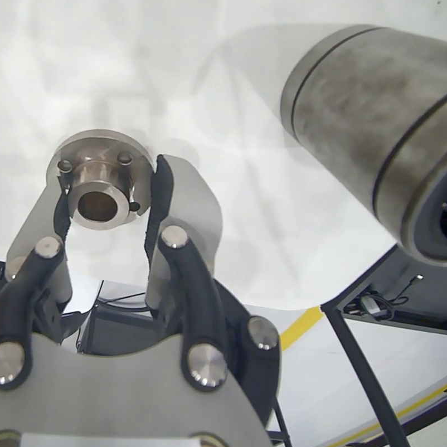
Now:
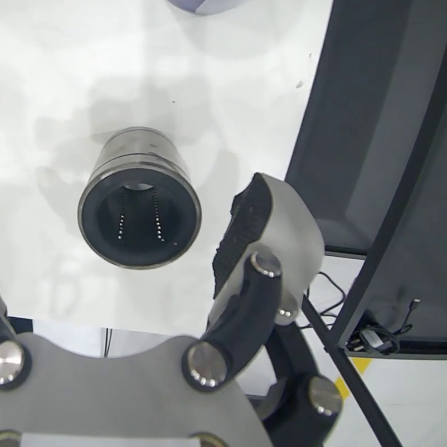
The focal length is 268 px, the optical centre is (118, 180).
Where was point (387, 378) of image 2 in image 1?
hidden
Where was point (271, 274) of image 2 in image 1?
moved
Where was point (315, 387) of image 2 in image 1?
on the gripper
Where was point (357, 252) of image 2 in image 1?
hidden
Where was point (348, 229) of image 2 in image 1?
hidden
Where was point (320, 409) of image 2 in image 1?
on the gripper
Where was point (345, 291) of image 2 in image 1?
hidden
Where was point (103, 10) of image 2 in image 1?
out of view
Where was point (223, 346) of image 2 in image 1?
on the gripper
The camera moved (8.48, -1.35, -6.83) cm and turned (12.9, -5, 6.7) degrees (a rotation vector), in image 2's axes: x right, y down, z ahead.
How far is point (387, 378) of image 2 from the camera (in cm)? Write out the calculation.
Same point in image 1: hidden, so can't triangulate
Depth ≈ 98.5 cm
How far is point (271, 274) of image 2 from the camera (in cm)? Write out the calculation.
Same point in image 1: it moved, so can't triangulate
Depth ≈ 7.2 cm
